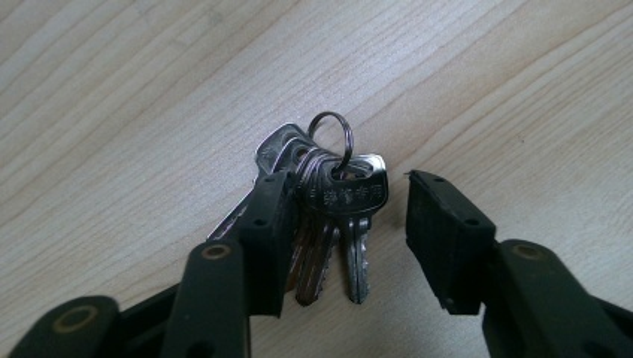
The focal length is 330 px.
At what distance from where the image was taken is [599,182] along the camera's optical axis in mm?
112

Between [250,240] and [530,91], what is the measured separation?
0.108m

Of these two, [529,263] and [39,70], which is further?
[39,70]

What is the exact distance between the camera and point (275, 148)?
0.357 ft

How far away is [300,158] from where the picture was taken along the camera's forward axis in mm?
95

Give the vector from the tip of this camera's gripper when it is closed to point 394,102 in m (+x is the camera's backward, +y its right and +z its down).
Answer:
(0.000, 0.018, -0.035)

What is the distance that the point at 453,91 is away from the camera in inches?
4.45

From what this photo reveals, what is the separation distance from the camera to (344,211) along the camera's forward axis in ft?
0.297

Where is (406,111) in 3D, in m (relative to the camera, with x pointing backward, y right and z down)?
(-0.113, 0.032, -0.024)

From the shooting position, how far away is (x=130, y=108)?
116mm

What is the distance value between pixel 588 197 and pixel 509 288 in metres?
0.079

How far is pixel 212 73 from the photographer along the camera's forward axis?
115 mm

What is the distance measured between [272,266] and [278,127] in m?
0.057

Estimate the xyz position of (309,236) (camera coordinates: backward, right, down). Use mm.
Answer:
(-95, -2, 17)

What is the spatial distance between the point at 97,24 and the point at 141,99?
0.104 ft

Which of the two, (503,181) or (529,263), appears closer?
(529,263)

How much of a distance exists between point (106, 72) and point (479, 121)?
0.134 metres

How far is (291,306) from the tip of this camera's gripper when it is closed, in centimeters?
4.2

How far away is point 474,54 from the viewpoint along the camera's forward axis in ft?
0.371

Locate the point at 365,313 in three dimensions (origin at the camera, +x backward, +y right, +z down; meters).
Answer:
(-0.113, 0.017, 0.047)

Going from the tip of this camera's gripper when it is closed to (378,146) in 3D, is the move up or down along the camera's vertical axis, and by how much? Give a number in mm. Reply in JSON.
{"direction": "up", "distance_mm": 19}

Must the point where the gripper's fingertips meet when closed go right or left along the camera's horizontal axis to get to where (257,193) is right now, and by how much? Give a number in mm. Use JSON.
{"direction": "left", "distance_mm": 24}

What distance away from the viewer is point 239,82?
0.115 metres

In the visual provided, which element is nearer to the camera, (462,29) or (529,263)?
(529,263)

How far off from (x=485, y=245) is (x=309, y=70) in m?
0.079
